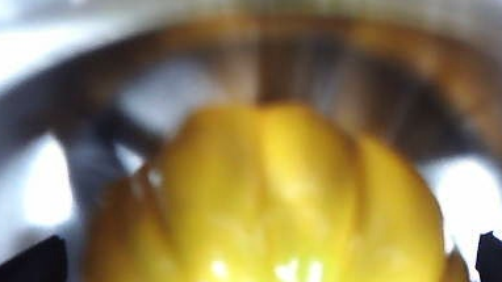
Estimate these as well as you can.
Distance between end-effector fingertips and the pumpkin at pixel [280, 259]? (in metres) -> About 0.029m.
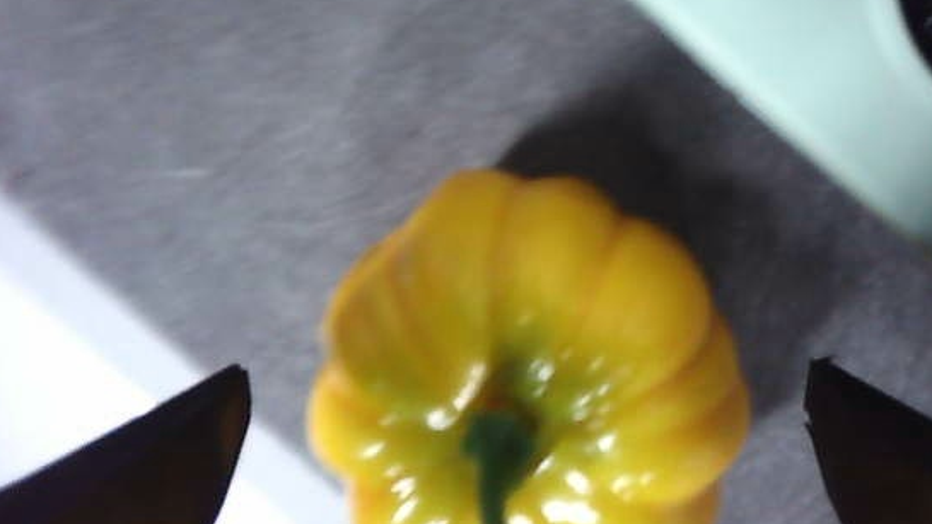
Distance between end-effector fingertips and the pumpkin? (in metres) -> About 0.002m.
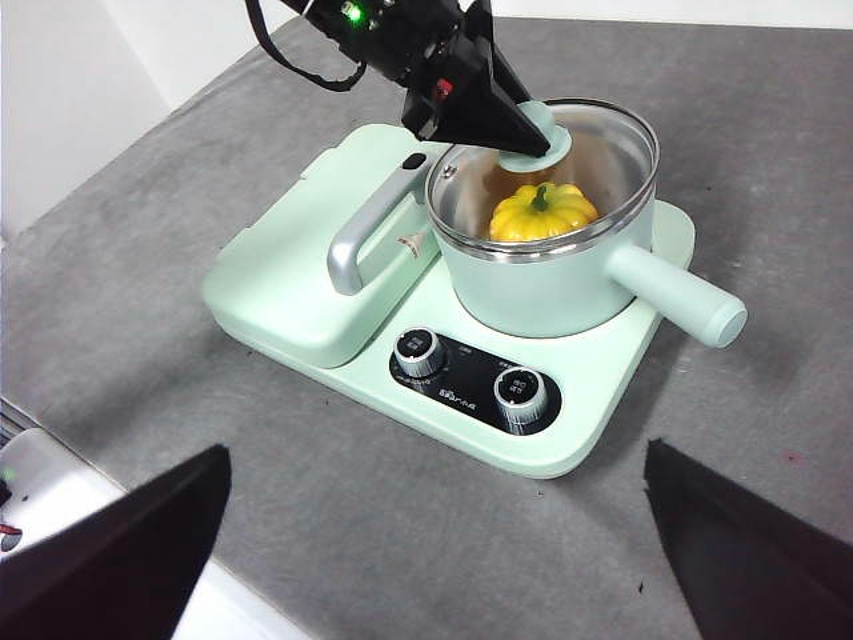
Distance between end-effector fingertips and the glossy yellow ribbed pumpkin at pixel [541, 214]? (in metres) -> About 0.339m.
